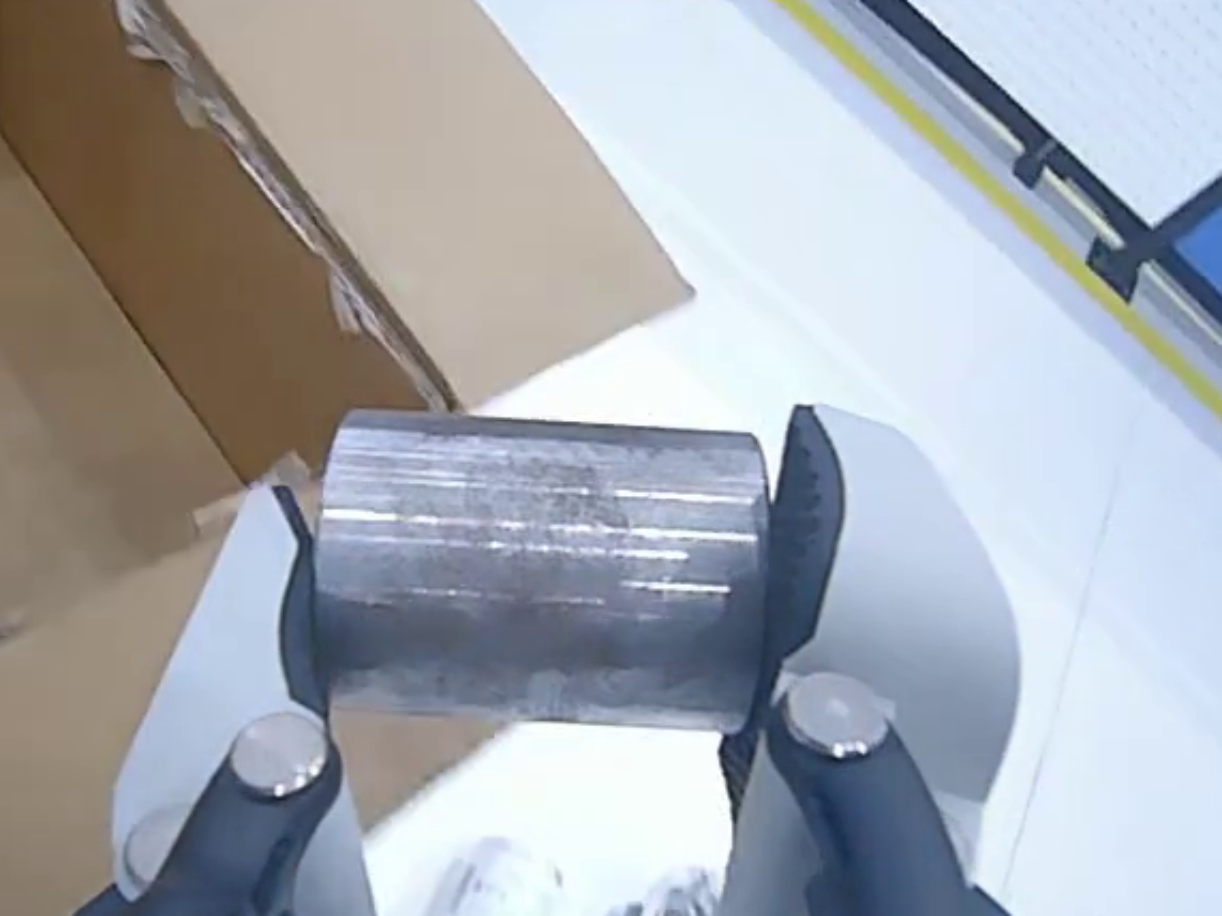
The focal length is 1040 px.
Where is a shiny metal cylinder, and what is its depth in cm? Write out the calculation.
Pixel: (495, 568)
Edge pixels: (315, 557), (762, 583)
Size in the image = sqrt((762 - 315)**2 + (583 - 557)**2) = 448 px
Actual size ~ 4.7 cm
Distance from the camera = focal length * actual size / size in the image = 1040 * 4.7 / 448 = 10.9 cm
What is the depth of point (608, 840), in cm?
45.2
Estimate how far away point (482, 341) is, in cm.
34.6
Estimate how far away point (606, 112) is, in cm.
174.4
